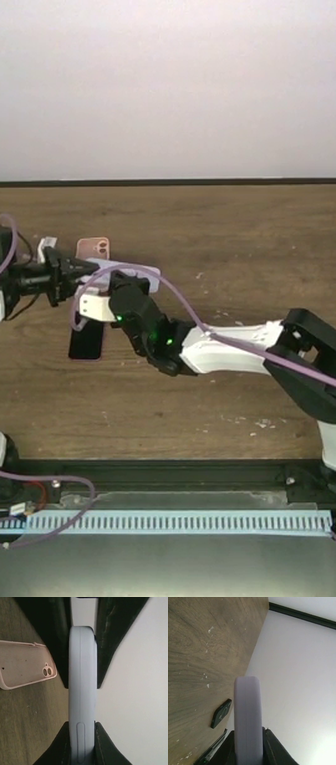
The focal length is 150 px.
- Quick one: how much further out is the spot at pixel x=299, y=684 than the case @ x=248, y=712?
[A] 0.746 m
[B] 0.372 m
- [A]
- Is the separation between the spot at pixel x=185, y=701 and the camera under 0.4 m?
[A] Yes
[B] No
- [A]
- I need to know which is nearer the camera, the spot at pixel x=334, y=621 or the spot at pixel x=246, y=745.
[A] the spot at pixel x=334, y=621
[B] the spot at pixel x=246, y=745
- [B]
- How far off is the spot at pixel x=180, y=656 from whoever took this picture?
[A] 0.250 m
[B] 0.357 m
- [A]
- I'm checking: the spot at pixel x=286, y=665 further than 2 m from the camera?
[A] No
[B] Yes
- [A]
- please estimate depth for the spot at pixel x=271, y=610
[A] 3.013 m
[B] 5.718 m
[C] 0.837 m
[D] 1.588 m
- [C]
- Please estimate how far the spot at pixel x=334, y=621 lies from the case @ x=248, y=712.
[A] 0.228 m
[B] 0.883 m
[C] 0.358 m
[D] 0.562 m
- [B]
